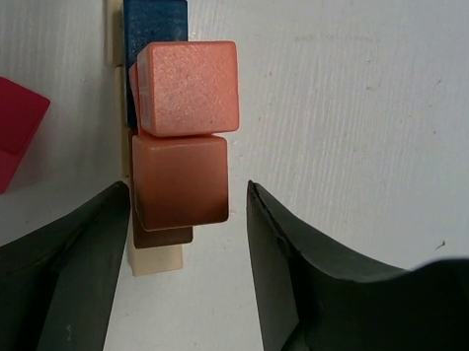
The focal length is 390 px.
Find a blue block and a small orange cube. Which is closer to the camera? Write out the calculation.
Blue block: at (151, 19), depth ≈ 17.7 cm
Small orange cube: at (180, 174), depth ≈ 12.8 cm
Comparison: 12.8 < 17.7
Answer: small orange cube
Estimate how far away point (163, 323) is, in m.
0.245
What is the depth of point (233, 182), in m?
0.246
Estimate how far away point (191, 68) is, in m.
0.125
